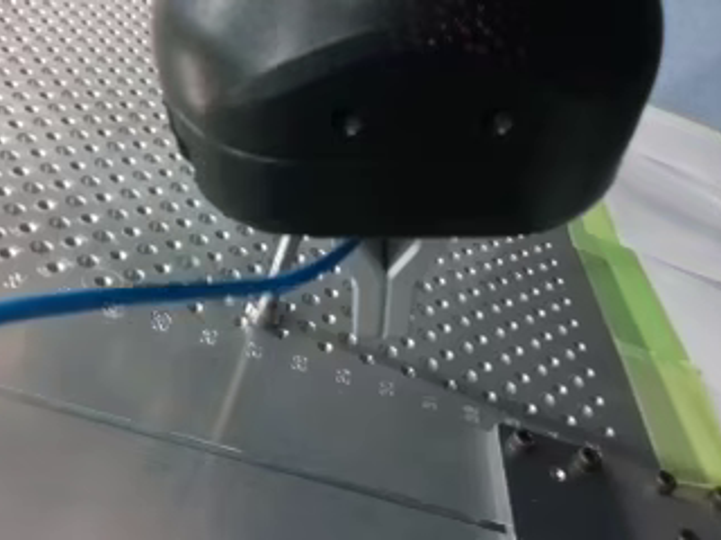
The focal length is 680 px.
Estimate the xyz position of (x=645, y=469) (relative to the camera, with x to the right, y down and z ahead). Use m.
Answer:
(0.128, 0.090, 0.313)

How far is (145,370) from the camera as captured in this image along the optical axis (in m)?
0.257

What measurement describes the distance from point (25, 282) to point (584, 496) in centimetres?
24.2

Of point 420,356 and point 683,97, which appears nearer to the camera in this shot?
point 420,356

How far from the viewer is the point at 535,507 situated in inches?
10.50

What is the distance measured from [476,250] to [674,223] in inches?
9.80

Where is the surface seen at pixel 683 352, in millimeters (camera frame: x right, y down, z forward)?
(188, 48, 408)

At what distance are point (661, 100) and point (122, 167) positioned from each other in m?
0.820

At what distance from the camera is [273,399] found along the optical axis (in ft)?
0.881

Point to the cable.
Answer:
(70, 307)

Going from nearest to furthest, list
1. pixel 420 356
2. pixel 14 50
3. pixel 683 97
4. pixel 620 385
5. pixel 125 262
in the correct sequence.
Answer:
pixel 125 262 < pixel 420 356 < pixel 620 385 < pixel 14 50 < pixel 683 97

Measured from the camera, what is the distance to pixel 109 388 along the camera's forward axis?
0.803 ft

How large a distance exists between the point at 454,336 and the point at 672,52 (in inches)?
33.93

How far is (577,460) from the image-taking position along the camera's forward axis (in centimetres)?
29.2

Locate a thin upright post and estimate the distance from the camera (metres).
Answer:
(269, 309), 0.301 metres

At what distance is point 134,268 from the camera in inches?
11.77

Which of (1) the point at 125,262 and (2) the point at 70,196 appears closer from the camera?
(1) the point at 125,262

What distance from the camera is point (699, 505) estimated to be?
0.307 meters

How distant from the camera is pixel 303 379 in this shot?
0.282m
